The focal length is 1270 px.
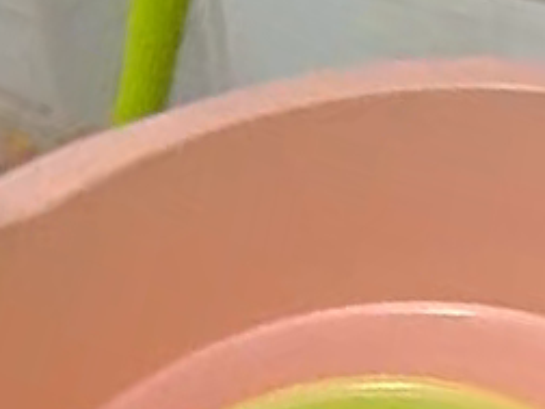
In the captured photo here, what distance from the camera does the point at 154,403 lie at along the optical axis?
0.526 m

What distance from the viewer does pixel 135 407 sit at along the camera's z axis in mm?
524

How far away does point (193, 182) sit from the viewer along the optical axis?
0.531 m

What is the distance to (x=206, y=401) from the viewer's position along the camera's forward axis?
0.534 m

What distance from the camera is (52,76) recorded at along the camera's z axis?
4.001 feet

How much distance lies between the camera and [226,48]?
1.333m

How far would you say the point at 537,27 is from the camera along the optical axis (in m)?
1.108

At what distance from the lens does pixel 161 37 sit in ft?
2.318
